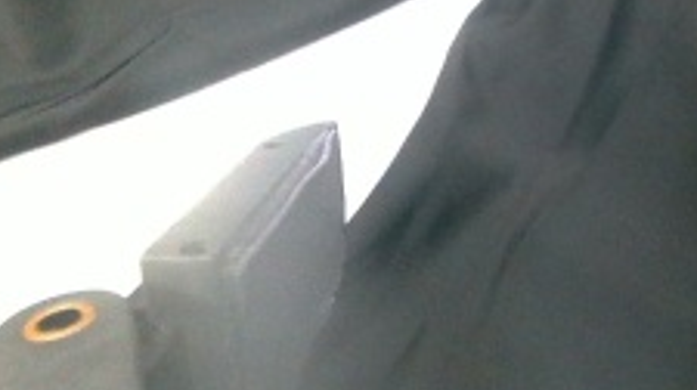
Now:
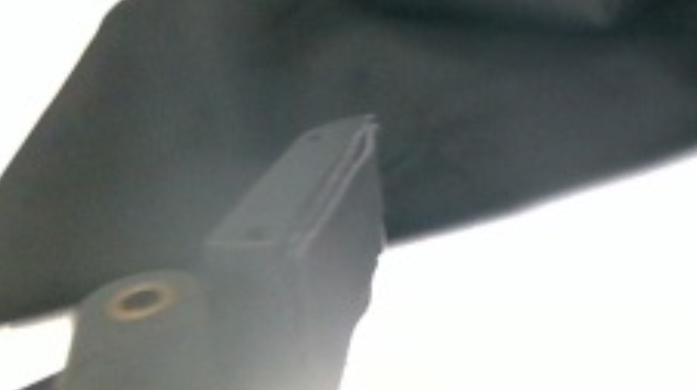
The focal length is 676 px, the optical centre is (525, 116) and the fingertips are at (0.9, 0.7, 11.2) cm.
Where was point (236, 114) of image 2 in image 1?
[21, 33]
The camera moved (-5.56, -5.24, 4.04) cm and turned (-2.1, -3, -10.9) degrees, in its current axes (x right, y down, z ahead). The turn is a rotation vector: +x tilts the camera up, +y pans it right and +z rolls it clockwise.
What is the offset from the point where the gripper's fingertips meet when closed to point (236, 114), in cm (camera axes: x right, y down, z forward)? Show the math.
Match in image 1: (21, 33)
Lens distortion: small
Corrected for the turn = (21, 33) rotated by (2.1, 3, 10.9) degrees = (96, -77)
Parallax in y = -77 - 114 = -191 px
Pixels from centre = -77 - 116 = -193 px
Depth = (focal length * move down - pixels from centre * move ahead) / parallax = (676 * (-5.24) - (-193) * 4.04) / (-191) = (-3542.24 - (-779.72)) / (-191) = -2762.52 / (-191) = 14.5 cm
Right of the camera = (x - centre x) * depth / focal length = (236 - 525) * 14.5 / 676 = -6.2 cm
Down from the camera = (y - centre y) * depth / focal length = (114 - 116) * 14.5 / 676 = 0.0 cm
From the fingertips = (right, down, depth) - fingertips = (-6.2, 0.0, 14.5) - (0.9, 0.7, 11.2) = (-7.1, -0.7, 3.3) cm
Would closing now pinch that exact spot? no
